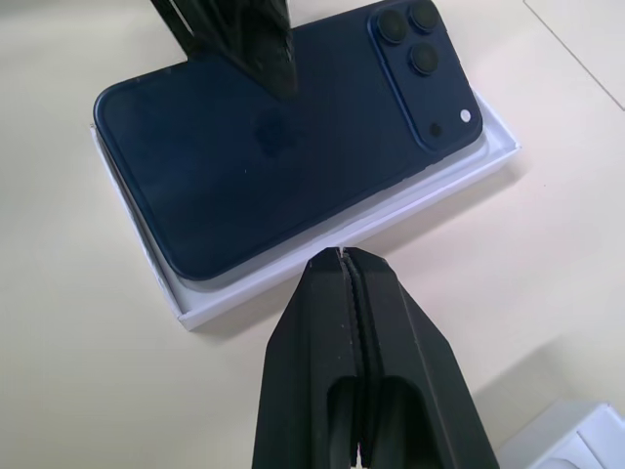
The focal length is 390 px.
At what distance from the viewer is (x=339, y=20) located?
0.165 metres

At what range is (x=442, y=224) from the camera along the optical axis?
17.4cm

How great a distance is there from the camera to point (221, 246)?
14.3 centimetres

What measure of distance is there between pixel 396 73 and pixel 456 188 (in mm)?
59

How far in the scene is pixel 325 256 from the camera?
0.286 ft

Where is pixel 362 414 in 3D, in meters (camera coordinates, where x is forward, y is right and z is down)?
(0.062, 0.009, 0.029)

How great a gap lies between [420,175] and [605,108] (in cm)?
13.1

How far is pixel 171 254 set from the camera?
139 mm

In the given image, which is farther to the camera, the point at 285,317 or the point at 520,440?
the point at 520,440

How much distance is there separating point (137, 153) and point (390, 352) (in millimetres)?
117

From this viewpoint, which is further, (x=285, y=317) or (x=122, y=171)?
(x=122, y=171)

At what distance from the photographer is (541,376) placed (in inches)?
6.03

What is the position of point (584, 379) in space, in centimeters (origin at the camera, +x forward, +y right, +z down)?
(15.3, 11.2, 5.9)

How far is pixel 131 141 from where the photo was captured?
0.138 m

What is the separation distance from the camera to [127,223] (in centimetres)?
15.4

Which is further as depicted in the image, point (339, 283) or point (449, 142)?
point (449, 142)

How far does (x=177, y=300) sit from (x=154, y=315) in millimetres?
11

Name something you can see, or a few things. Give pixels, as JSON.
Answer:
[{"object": "white box", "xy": [332, 241]}]
